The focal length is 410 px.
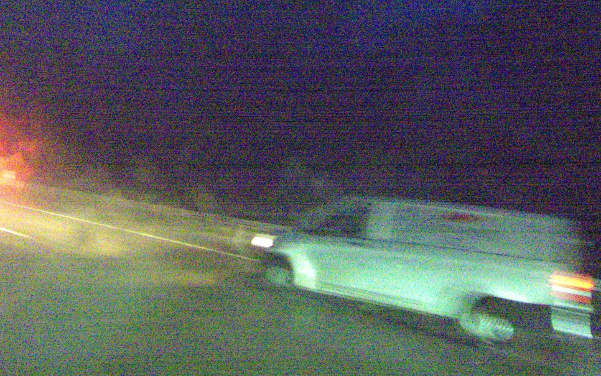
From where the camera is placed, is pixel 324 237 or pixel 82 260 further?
pixel 82 260

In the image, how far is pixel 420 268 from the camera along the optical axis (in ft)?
19.3

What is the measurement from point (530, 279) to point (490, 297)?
0.54m

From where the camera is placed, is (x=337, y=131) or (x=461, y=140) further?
(x=461, y=140)

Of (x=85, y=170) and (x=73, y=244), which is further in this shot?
(x=85, y=170)

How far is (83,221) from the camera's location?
48.5ft

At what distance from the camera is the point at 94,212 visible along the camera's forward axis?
65.8 ft

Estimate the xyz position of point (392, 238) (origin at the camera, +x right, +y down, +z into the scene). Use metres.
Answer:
(1.38, 0.73, 6.20)

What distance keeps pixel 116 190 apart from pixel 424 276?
2586cm

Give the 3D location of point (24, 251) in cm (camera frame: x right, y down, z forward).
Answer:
(-524, 117, 768)

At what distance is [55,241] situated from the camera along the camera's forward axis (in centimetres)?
970

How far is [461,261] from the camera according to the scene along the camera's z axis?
5648 mm

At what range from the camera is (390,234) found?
20.6 feet

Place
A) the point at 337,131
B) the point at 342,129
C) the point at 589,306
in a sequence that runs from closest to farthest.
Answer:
1. the point at 589,306
2. the point at 337,131
3. the point at 342,129

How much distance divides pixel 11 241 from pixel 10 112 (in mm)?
58981

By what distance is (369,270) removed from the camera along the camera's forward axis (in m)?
6.26

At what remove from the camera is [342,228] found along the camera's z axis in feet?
21.8

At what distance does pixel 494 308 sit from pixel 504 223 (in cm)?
108

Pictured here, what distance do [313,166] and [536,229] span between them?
16.3 m

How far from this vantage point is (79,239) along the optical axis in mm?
10306

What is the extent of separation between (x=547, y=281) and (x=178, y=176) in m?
34.0

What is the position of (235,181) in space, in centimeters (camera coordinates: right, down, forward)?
(-522, -48, 3291)

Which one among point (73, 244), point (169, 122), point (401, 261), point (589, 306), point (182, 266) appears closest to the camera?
point (589, 306)
